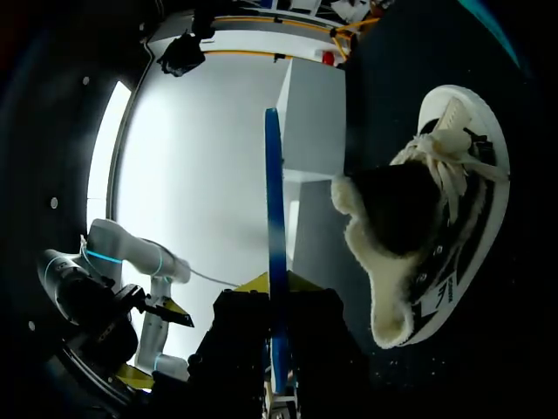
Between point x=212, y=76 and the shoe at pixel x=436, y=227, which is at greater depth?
Point x=212, y=76

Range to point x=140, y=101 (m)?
1.372 m

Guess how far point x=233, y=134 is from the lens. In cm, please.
151.5 cm

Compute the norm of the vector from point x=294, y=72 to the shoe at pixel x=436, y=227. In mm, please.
422 mm

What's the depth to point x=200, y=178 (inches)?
58.4 in

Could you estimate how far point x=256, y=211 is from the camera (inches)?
61.2 in

